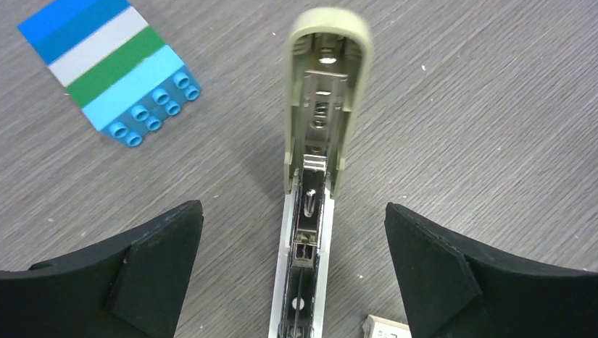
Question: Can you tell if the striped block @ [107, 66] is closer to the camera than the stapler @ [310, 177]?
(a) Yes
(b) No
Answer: b

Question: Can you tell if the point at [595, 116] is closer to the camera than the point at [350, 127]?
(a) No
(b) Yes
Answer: a

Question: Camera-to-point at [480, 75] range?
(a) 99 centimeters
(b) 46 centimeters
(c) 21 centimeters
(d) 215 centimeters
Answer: c

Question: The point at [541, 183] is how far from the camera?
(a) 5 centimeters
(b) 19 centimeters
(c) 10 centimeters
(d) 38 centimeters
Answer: b

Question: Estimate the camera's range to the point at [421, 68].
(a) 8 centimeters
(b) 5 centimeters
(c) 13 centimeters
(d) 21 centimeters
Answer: d

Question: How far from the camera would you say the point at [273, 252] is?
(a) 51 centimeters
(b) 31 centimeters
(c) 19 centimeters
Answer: c

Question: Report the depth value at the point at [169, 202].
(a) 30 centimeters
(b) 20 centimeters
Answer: b

